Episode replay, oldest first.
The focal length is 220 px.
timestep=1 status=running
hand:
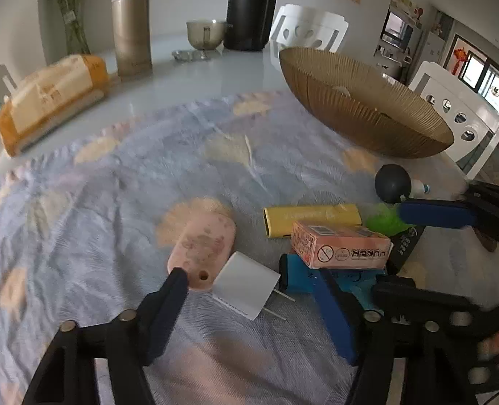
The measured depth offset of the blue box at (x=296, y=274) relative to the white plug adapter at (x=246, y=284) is 2.1 cm.
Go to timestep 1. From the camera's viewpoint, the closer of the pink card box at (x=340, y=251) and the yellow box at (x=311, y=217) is the pink card box.
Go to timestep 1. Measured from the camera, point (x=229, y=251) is 13.8 cm away.
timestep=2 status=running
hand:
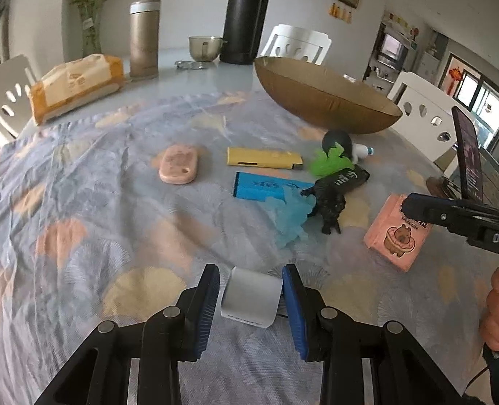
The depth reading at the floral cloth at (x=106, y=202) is 16.3 cm.
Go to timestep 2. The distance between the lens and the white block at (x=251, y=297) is 10.9 cm.
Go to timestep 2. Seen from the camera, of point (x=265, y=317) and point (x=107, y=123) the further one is point (x=107, y=123).
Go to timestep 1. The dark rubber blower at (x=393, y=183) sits 17.5 cm from the camera.
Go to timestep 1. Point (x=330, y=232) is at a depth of 12.3 cm.
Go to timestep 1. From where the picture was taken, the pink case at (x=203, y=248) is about 13.5 cm away.
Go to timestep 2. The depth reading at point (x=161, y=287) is 12.6 cm.
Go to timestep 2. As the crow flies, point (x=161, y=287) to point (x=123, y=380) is 7.8 cm.
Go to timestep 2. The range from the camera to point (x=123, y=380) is 4.9 cm.
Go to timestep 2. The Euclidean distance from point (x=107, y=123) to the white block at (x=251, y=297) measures 29.6 cm.
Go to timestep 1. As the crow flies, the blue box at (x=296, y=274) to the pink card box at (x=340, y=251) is 3.2 cm.
